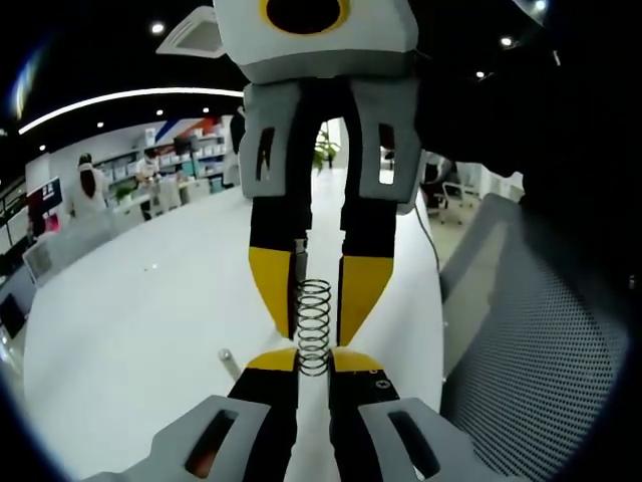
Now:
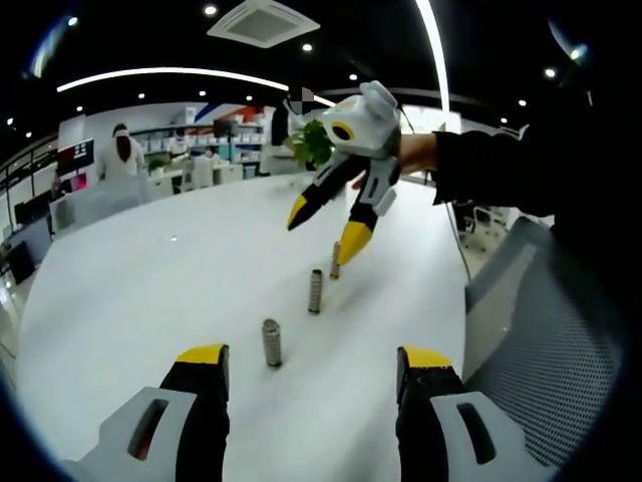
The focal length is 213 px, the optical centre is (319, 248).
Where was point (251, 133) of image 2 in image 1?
[212, 144]
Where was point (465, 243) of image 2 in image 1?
[441, 220]
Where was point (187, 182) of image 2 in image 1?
[155, 206]
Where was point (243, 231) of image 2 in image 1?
[208, 252]
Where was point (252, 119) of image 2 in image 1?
[211, 131]
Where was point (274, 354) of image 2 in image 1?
hidden
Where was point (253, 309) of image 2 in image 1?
[223, 335]
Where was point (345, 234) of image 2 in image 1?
moved
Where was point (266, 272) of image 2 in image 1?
[232, 294]
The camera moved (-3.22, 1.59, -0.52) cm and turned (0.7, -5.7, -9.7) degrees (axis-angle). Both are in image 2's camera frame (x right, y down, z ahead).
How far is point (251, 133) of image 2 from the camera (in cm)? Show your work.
In image 1: (212, 144)
Lens distortion: too large to triangulate
Depth: about 406.7 cm
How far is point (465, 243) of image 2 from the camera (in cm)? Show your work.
In image 1: (441, 220)
Lens distortion: too large to triangulate
Depth: about 274.1 cm
